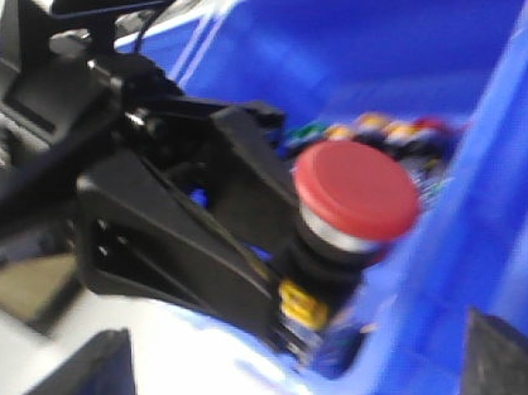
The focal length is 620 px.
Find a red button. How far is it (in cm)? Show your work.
Position in the image: (349, 183)
Endpoints: (298, 160), (415, 219)
Size in pixels = sqrt((415 - 298)^2 + (219 - 160)^2) = 131 px
Real size: about 3.8 cm
Depth = focal length * real size / size in pixels = 620 * 3.8 / 131 = 18.0 cm
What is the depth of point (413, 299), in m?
0.276
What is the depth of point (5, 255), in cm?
21.1
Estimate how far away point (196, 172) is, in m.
0.252
